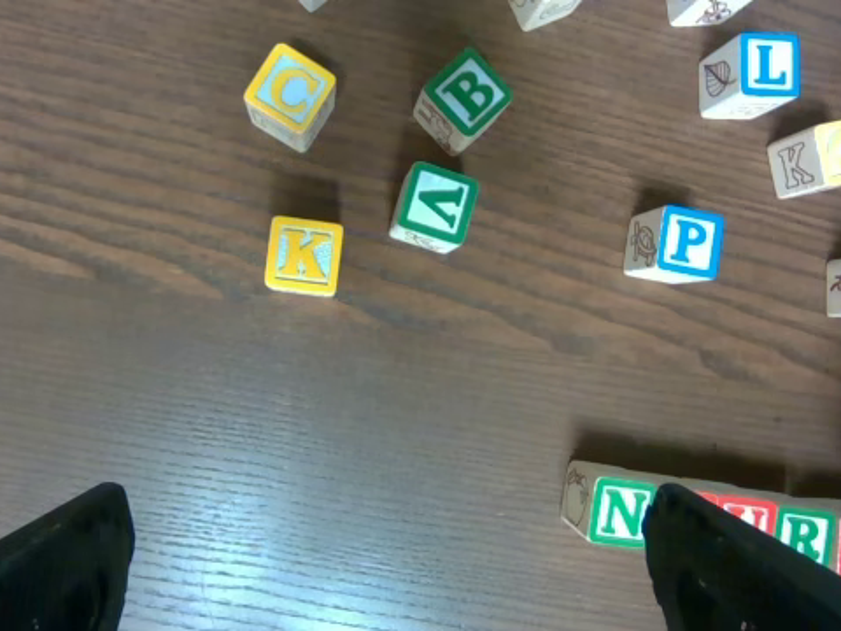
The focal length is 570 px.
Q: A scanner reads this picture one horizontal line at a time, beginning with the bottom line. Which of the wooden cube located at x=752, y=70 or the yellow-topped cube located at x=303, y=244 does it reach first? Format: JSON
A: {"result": "the yellow-topped cube"}
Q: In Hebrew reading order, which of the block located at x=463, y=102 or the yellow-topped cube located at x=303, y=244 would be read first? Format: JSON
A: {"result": "the block"}
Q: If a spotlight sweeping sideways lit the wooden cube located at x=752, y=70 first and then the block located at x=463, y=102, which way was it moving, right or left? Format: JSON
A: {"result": "left"}
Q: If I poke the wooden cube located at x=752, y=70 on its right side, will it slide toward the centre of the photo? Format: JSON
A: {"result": "yes"}
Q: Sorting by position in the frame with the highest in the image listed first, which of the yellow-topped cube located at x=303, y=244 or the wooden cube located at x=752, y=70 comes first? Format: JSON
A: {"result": "the wooden cube"}
